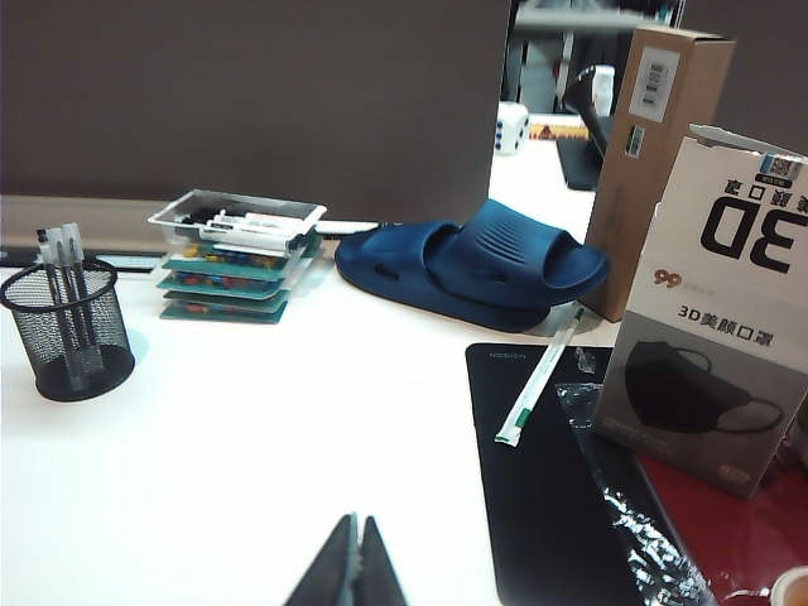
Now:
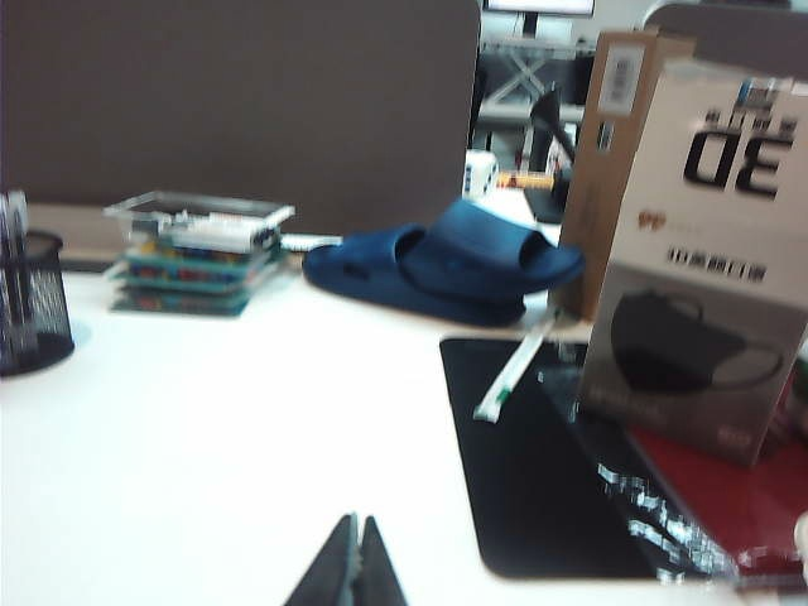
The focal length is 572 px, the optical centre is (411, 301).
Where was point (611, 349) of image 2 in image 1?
[625, 388]
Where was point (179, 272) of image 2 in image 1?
[222, 278]
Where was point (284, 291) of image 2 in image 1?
[319, 286]
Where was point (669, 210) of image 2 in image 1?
[685, 270]
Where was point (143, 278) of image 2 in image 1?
[189, 285]
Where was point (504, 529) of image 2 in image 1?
[516, 562]
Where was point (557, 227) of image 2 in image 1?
[588, 196]
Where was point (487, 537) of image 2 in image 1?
[501, 570]
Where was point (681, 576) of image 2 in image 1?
out of view
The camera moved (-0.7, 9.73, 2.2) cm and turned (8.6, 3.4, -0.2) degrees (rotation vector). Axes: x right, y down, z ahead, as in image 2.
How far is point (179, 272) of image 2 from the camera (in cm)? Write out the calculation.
Same point in image 1: (222, 278)
Lens distortion: small
With the camera's turn undone = (222, 278) rotated by (-8.6, -3.4, 0.2) degrees = (182, 364)
Disparity in y = 364 - 272 = 92 px
Pixels from centre = 364 - 301 = 63 px
Depth = (focal length · move down - pixels from centre · move ahead) / disparity = (572 · 9.73 - 63 · 2.2) / 92 = (5565.56 - 138.6) / 92 = 5426.96 / 92 = 59.0 cm
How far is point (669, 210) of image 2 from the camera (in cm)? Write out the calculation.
Same point in image 1: (685, 270)
Lens distortion: small
With the camera's turn undone = (685, 270) rotated by (-8.6, -3.4, 0.2) degrees = (645, 357)
Disparity in y = 357 - 210 = 147 px
Pixels from centre = 357 - 301 = 56 px
Depth = (focal length · move down - pixels from centre · move ahead) / disparity = (572 · 9.73 - 56 · 2.2) / 147 = (5565.56 - 123.2) / 147 = 5442.36 / 147 = 37.0 cm
